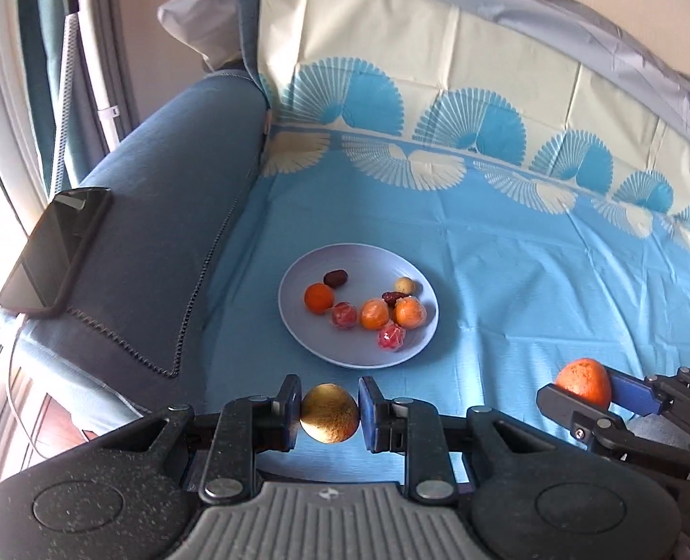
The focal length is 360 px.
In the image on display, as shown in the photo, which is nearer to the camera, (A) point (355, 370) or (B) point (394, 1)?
(A) point (355, 370)

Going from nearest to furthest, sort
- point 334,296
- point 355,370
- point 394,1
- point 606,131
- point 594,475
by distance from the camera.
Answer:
point 594,475 < point 355,370 < point 334,296 < point 394,1 < point 606,131

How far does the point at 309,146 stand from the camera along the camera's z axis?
0.70 m

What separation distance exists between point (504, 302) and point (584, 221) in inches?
15.06

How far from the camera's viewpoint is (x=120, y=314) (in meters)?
0.26

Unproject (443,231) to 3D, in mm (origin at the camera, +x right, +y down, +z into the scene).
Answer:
(163, -80, 576)

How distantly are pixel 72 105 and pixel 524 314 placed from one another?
3.303 feet

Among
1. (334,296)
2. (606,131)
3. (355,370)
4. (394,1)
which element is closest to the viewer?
(355,370)

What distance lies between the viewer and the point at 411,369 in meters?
0.40

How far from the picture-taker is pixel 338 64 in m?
0.63

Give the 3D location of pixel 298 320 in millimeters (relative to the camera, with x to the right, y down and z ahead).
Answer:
(-53, 47, 409)

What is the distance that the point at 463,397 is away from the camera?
1.228 ft

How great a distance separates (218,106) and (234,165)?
12.4cm

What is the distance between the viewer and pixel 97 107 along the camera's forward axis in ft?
1.99

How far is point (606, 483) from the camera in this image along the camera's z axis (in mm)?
50

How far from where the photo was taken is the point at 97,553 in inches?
1.28

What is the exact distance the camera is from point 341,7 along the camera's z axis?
0.56 m

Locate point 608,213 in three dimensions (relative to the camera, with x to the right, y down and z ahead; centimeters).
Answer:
(65.1, -17.2, 70.0)

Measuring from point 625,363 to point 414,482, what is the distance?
54.8 cm

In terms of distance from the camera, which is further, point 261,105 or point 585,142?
point 585,142

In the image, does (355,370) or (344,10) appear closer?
(355,370)

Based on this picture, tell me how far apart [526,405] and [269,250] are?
0.39 m

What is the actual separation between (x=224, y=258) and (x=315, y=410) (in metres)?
0.39
